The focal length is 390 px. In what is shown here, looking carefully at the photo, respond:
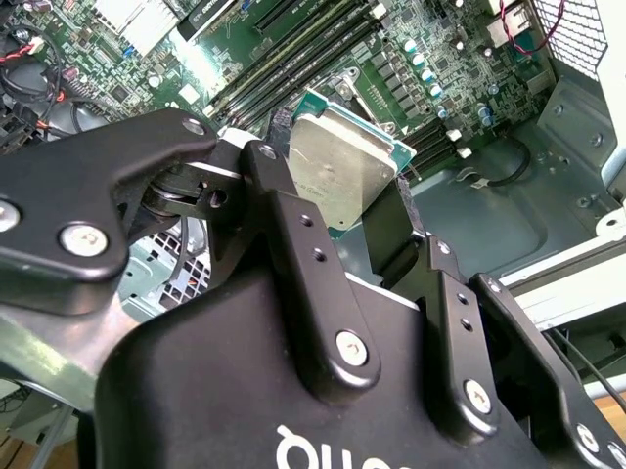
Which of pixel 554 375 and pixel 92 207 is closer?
pixel 92 207

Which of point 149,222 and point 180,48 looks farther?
point 180,48

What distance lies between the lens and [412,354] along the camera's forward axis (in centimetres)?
8.5

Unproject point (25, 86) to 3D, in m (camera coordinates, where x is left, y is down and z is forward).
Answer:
(0.230, -0.119, 0.309)

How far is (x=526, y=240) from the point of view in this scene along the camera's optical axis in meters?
0.244

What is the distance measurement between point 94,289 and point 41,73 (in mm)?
341

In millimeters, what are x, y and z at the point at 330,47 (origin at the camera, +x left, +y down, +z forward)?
(-14, -138, 288)

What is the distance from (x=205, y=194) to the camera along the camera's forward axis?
0.349 feet

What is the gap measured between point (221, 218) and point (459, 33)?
0.258 metres

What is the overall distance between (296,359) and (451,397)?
0.097 ft

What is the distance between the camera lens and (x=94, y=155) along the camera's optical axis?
0.252 ft

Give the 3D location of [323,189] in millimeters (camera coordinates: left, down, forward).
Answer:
(-5, -17, 154)

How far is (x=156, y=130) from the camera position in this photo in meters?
0.095

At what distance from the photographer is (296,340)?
0.227ft

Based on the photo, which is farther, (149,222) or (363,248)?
(363,248)

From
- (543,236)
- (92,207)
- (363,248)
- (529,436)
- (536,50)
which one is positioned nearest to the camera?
(92,207)

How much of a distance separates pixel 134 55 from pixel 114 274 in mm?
295

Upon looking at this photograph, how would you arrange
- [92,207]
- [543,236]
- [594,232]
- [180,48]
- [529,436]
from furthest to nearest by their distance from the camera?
[180,48] > [543,236] > [594,232] > [529,436] > [92,207]

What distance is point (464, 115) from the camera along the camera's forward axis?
0.319m

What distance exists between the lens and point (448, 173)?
347mm

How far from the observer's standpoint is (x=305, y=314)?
0.069 meters

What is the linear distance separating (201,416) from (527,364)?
0.090 meters

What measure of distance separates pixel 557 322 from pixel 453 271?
0.168 m
